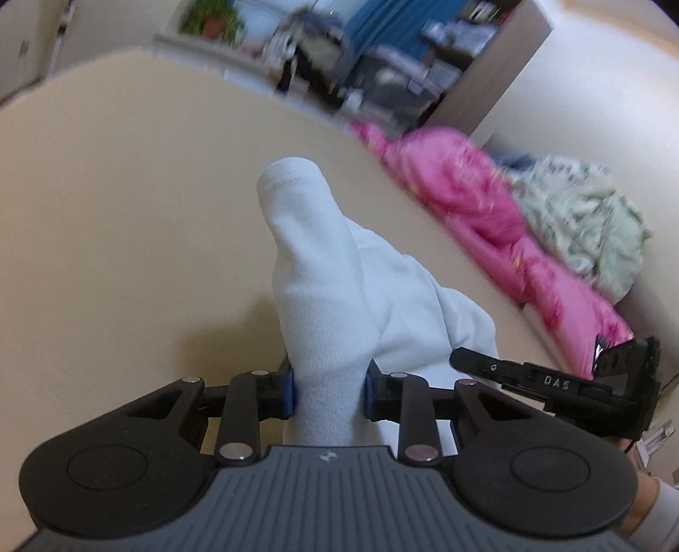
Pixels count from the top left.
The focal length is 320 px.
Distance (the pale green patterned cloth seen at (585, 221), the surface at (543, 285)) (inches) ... 18.3
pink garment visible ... true
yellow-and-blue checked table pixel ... no yellow-and-blue checked table in this image
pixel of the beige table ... (127, 204)
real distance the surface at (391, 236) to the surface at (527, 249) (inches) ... 26.7
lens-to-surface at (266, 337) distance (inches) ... 12.2
